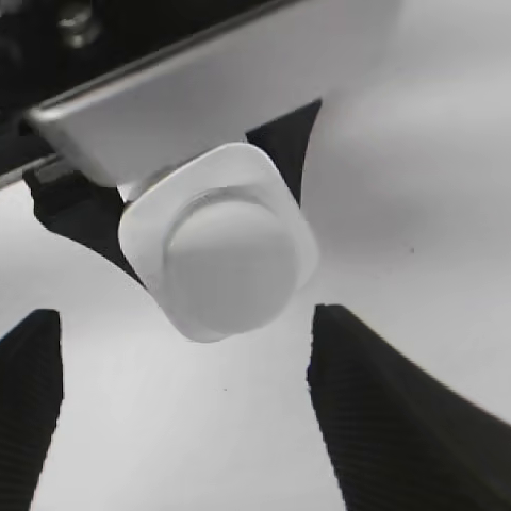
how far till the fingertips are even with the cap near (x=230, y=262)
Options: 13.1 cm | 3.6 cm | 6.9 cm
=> 3.6 cm
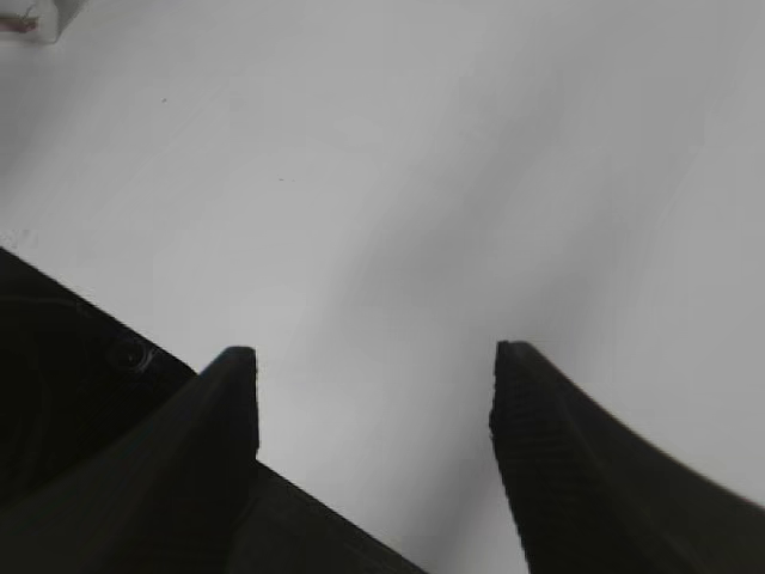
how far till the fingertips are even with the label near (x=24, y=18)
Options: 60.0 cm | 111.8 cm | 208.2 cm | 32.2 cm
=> 32.2 cm
